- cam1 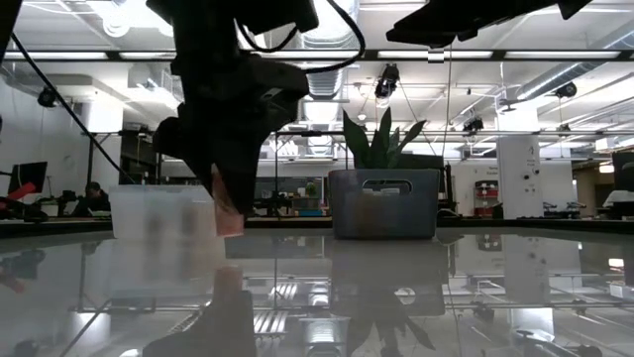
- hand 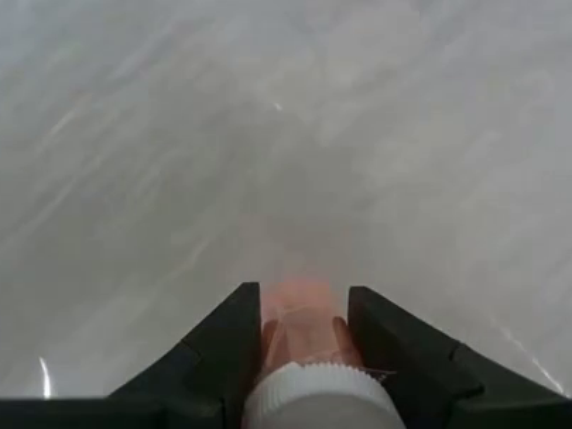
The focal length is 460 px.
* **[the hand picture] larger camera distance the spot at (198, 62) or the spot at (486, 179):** the spot at (486, 179)
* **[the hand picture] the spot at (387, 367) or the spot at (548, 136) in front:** the spot at (387, 367)
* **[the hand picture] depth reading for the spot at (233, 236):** 145 mm
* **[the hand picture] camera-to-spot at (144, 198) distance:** 138 mm
